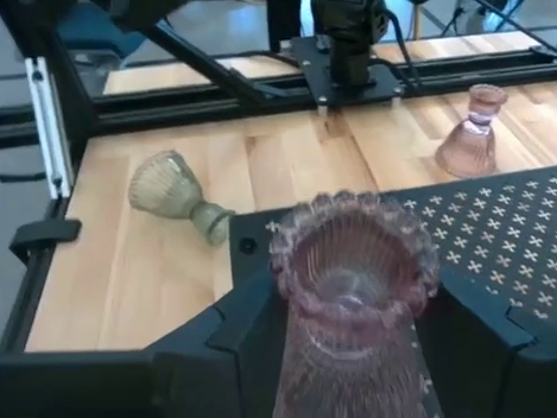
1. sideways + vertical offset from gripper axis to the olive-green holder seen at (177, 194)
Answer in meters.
0.146 to the left, then 0.065 down
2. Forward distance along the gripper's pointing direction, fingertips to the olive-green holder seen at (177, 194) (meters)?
0.258
